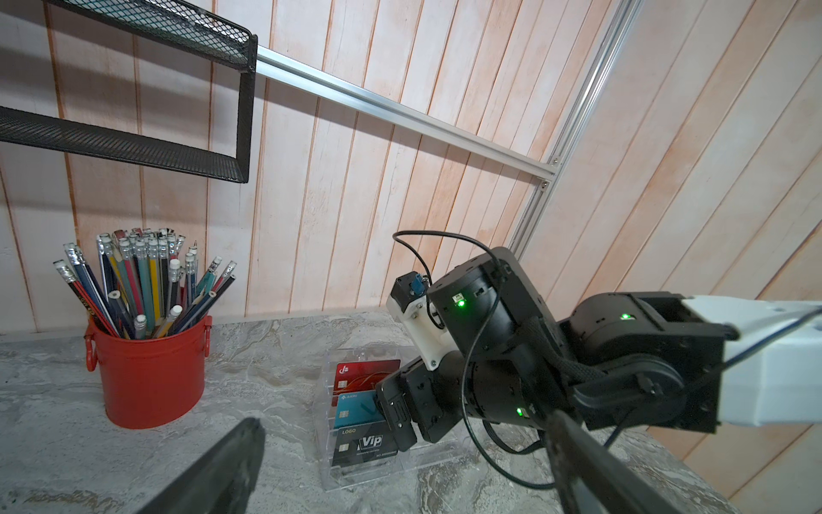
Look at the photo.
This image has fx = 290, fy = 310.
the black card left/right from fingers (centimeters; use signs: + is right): -4
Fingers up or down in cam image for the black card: down
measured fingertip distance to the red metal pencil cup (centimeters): 32
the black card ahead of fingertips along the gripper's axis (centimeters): 15
